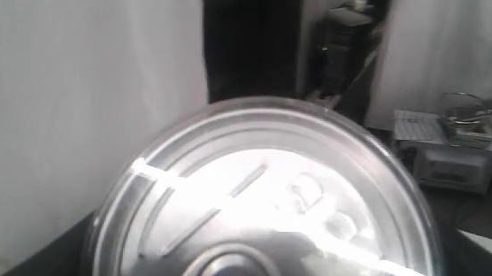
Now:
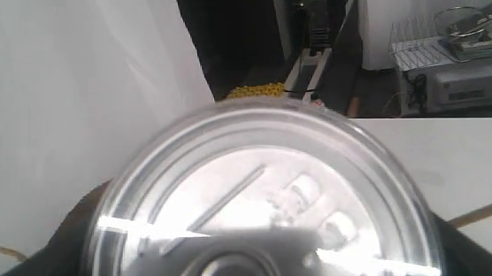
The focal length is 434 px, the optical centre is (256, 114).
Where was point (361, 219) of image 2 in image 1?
moved
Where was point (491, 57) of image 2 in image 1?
[480, 148]
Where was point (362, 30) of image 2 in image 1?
[372, 88]
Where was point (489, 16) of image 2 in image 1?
[488, 111]
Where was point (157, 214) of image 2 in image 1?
moved
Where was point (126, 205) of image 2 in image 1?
moved
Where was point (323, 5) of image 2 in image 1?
[344, 55]
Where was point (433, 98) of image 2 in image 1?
[418, 171]
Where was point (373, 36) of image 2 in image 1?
[381, 97]
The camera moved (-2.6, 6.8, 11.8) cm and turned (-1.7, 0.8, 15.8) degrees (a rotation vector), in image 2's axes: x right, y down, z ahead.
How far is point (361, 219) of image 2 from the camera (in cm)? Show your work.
Same point in image 1: it moved, so can't triangulate
Depth: about 8.5 cm
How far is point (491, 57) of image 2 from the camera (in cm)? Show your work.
Same point in image 1: (480, 148)
Lens distortion: small
Without the rotation = (480, 148) rotated by (1.7, -0.8, -15.8) degrees = (472, 74)
Parallax in x = 472 - 491 = -19 px
Pixels from centre = 472 - 256 = 216 px
Depth = (focal length * move right - pixels from centre * move ahead) / parallax = (434 * (-2.6) - 216 * 11.8) / (-19) = (-1128.4 - 2548.8) / (-19) = -3677.2 / (-19) = 193.5 cm
